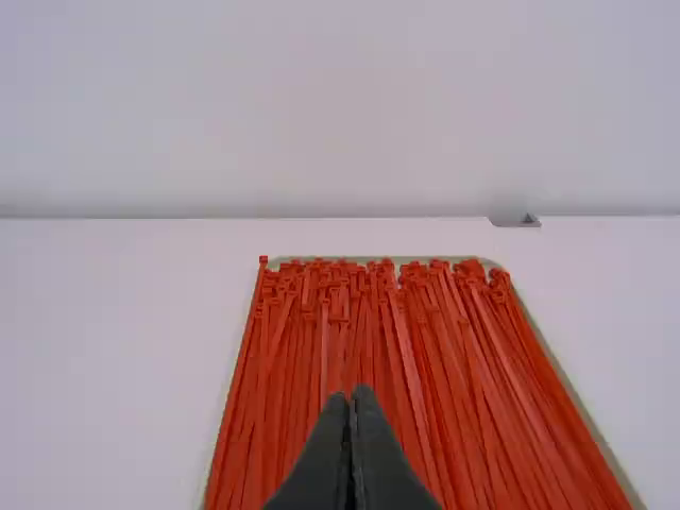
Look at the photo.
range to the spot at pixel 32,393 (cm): 31
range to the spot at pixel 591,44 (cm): 49
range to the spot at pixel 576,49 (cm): 50
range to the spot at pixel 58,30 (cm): 45
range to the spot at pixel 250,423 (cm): 29
